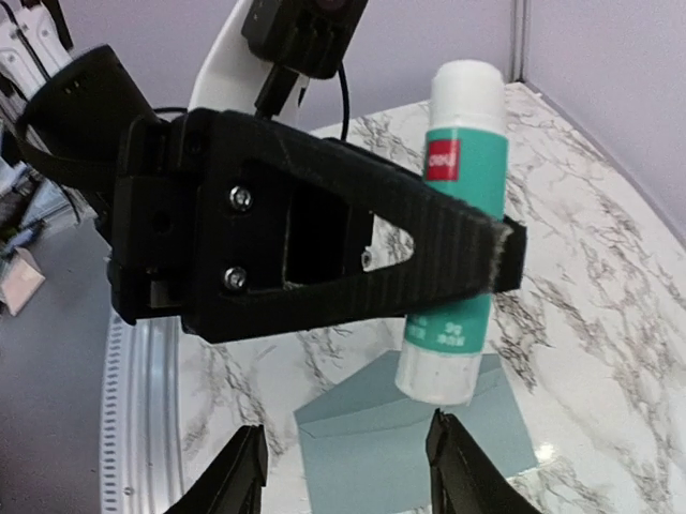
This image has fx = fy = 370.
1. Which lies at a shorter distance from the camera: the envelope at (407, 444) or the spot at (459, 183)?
spot at (459, 183)
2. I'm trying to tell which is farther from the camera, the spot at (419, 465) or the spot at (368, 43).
spot at (368, 43)
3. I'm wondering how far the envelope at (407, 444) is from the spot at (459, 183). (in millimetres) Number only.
318
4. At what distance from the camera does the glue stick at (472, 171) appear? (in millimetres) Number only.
72
